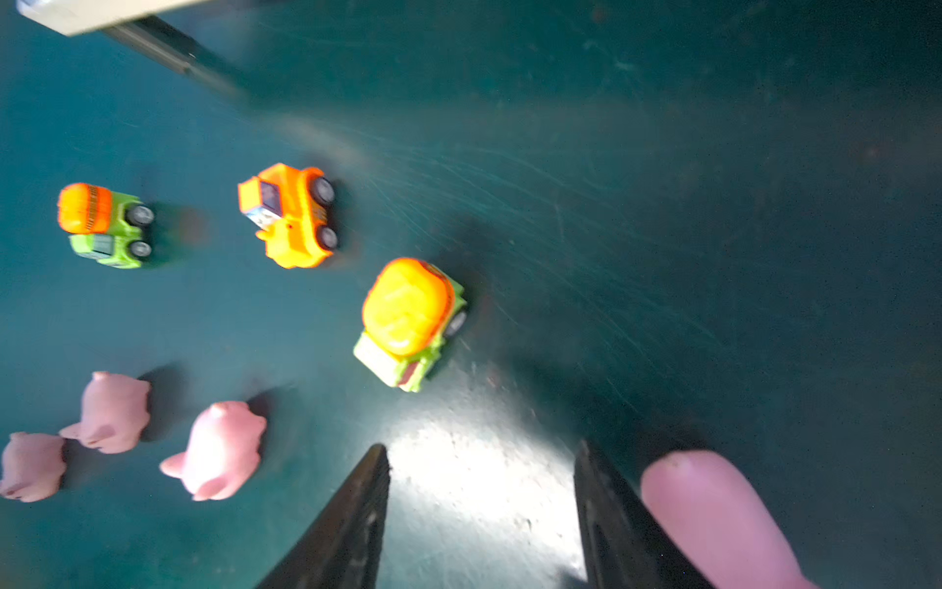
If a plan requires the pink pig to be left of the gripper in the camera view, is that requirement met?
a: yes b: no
b
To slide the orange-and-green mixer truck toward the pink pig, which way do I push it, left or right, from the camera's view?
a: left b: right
b
